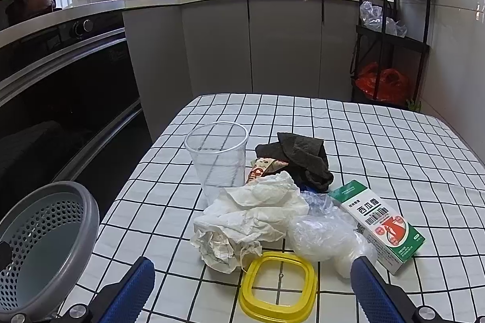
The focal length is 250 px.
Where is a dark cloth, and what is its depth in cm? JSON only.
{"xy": [305, 154], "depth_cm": 29.0}
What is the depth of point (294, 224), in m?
0.230
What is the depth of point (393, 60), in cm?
90.0
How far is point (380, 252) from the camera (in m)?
0.227
